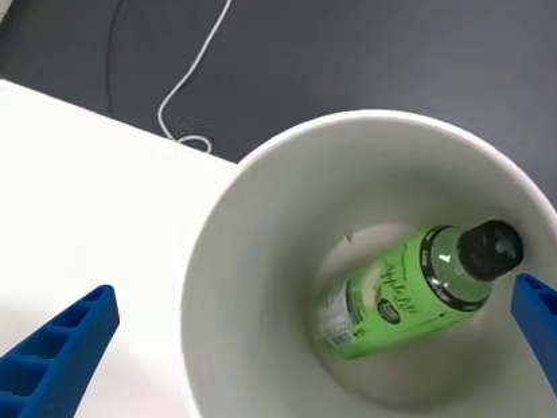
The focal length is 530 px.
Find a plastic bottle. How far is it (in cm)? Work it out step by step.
Pixel: (402, 295)
Edges: (398, 242), (438, 332)
Apparent span = sqrt((438 - 398)**2 + (332 - 242)**2) = 98 px
True span ~ 6.1 cm
Distance from the camera = focal length * true span / apparent span = 530 * 6.1 / 98 = 33.0 cm
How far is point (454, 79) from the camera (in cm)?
127.7
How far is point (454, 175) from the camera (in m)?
0.322
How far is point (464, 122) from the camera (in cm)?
124.0
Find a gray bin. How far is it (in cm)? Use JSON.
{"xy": [228, 381], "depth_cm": 30.3}
